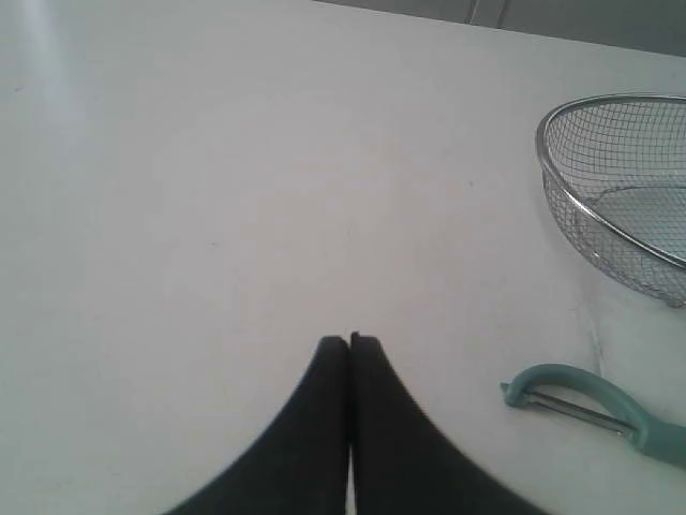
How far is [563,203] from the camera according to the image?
1.210 feet

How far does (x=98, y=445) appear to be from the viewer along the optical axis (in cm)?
22.4

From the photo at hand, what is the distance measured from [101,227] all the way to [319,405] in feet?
0.911

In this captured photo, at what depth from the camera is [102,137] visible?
1.298 ft

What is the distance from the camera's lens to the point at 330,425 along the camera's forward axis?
8.1cm

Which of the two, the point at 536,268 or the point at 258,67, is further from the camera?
the point at 258,67

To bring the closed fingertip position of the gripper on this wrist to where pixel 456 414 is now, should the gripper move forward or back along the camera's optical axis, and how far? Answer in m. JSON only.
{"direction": "forward", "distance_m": 0.140}

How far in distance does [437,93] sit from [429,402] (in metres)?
0.354

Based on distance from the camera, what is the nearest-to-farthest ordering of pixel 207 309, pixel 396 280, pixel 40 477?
pixel 40 477
pixel 207 309
pixel 396 280

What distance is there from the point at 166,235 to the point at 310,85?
0.810 feet

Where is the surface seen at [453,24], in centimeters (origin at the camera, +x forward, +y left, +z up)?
(68.7, -14.6, 27.1)

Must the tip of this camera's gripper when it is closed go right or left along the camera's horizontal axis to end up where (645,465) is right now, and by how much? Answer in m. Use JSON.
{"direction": "right", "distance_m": 0.143}

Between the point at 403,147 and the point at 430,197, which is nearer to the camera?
the point at 430,197

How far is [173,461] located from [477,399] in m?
0.146

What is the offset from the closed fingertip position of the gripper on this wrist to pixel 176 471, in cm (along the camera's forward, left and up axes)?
(10.1, 7.0, -6.7)

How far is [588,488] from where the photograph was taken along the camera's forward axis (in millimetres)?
240

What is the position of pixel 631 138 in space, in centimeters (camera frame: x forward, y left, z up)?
(46.5, -25.3, 8.3)

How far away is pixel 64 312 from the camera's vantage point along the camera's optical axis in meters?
0.272

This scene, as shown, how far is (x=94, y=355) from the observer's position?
256 mm

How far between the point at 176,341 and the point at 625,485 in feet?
0.733

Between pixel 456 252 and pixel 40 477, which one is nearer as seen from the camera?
pixel 40 477

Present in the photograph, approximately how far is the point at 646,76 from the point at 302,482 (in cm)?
71.3

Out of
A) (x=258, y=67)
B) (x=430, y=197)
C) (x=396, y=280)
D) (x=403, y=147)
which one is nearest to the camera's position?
(x=396, y=280)

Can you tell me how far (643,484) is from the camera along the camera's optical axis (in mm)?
245

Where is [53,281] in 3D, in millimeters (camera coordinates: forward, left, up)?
(287, 155, -26)

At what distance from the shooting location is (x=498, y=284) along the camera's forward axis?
1.096ft

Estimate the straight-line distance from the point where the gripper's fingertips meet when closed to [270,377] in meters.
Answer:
0.151
